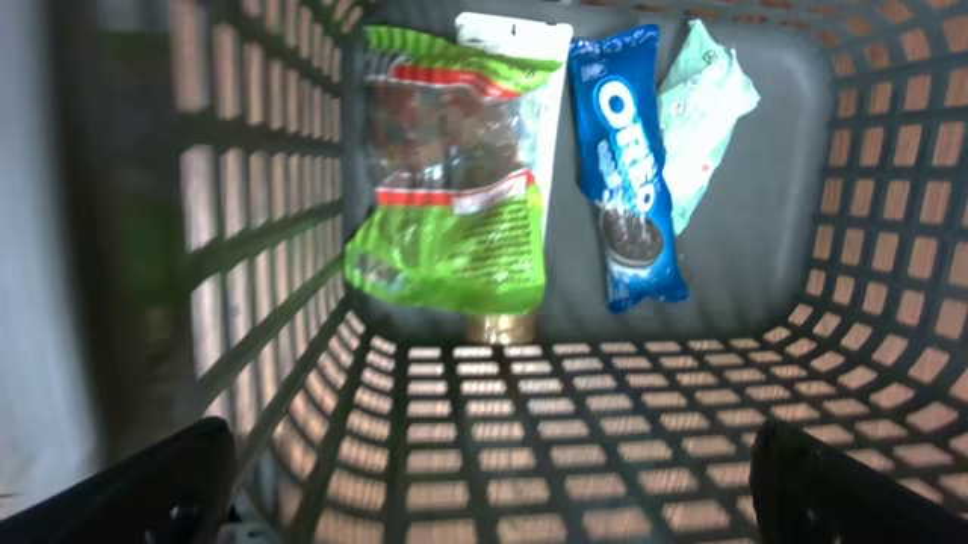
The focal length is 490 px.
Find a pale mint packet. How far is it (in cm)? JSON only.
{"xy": [710, 106], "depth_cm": 32.4}
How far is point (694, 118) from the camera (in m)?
0.326
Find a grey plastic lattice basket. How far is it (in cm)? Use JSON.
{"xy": [885, 225], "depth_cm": 33.4}
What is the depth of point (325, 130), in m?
0.272
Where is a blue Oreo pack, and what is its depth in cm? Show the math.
Pixel: (628, 166)
Edge pixels: (611, 37), (641, 301)
Span in the image = sqrt((641 - 611)**2 + (301 - 37)**2) = 266 px
True span ~ 18.2 cm
Depth = focal length * true span / span in the image = 490 * 18.2 / 266 = 33.5 cm
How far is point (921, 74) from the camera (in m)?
0.315
